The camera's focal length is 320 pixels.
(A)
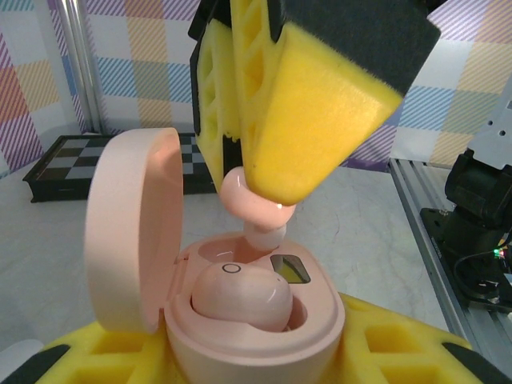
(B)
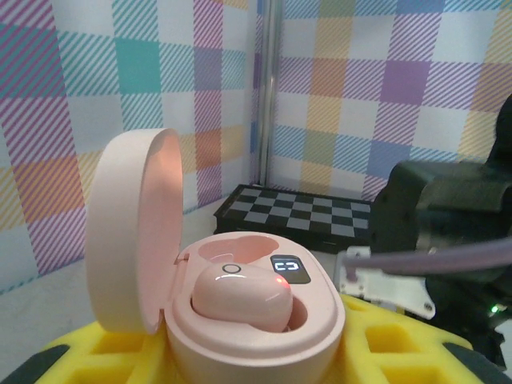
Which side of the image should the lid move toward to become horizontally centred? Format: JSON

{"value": "right"}

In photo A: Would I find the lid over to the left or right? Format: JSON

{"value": "left"}

